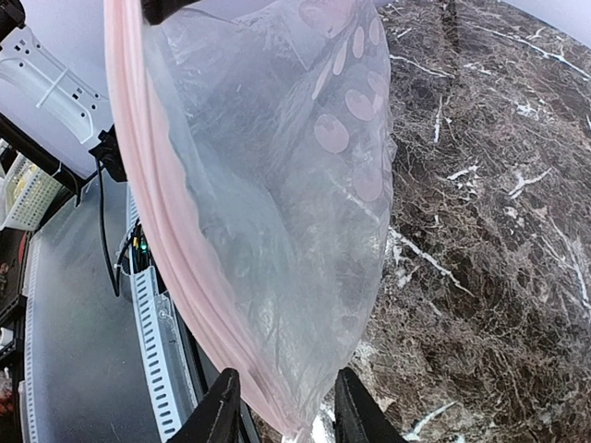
Query: I want to know how far the spot at pixel x=491, y=393 is from the camera. Answer in millimetres. Roughly is fine.
Result: Its depth is about 202 millimetres.
Query: Tell me the distance between the camera and the spot at pixel x=90, y=185. Answer in millimetres. Roughly is fine.
Result: Looks like 623 millimetres.
Query: I'm trying to figure out if the spot at pixel x=120, y=239 or the spot at pixel x=515, y=293 is closer to the camera. Which?
Result: Closer: the spot at pixel x=515, y=293
